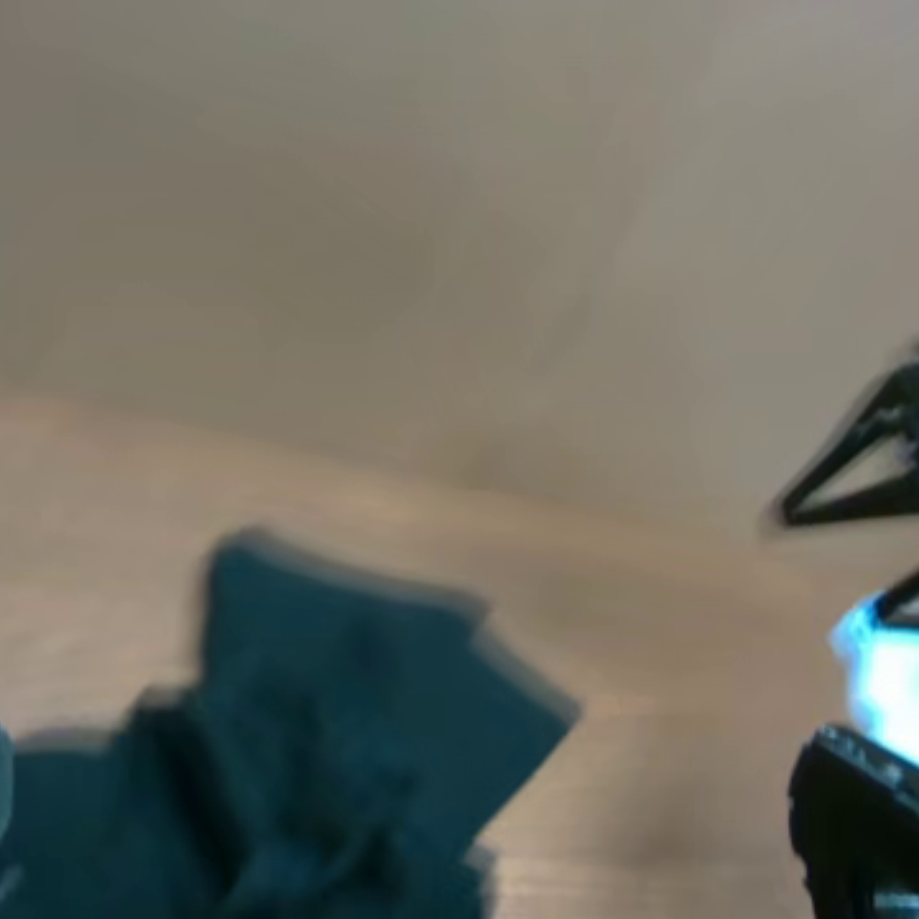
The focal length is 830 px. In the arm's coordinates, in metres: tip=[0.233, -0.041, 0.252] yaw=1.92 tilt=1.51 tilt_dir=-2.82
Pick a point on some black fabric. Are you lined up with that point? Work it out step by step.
Black fabric: pixel (292, 790)
Spot straight below the gripper: below the image
Offset right in the image ≈ 0.035 m
Offset up in the image ≈ 0.151 m
Image right, in the arm's axes = (cos(yaw), sin(yaw)) = (cos(1.92), sin(1.92)) = (-0.342, 0.940)
Image up, in the arm's axes = (-sin(yaw), cos(yaw)) = (-0.940, -0.342)
Move = offset right × image right + offset up × image up = 0.035 × (-0.342, 0.940) + 0.151 × (-0.940, -0.342) = (-0.154, -0.019) m
Target = tip + move = (0.233, -0.041) + (-0.154, -0.019) = (0.079, -0.060) m
Length of the move = √((-0.154)² + (-0.019)²) = 0.155 m
Lined up (within 0.02 m)? 0.155 ≥ 0.02, so no
